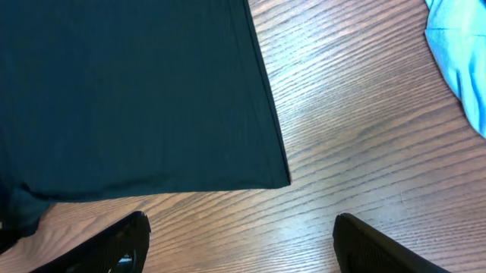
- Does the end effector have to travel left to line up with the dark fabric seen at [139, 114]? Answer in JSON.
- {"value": true}
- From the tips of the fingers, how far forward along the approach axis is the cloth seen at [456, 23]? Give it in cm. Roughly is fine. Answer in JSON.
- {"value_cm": 15}
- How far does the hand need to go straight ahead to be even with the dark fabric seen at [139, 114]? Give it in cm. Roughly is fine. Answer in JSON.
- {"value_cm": 24}
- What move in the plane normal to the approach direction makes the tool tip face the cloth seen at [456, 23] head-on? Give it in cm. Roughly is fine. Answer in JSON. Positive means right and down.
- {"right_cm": 18, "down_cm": -7}
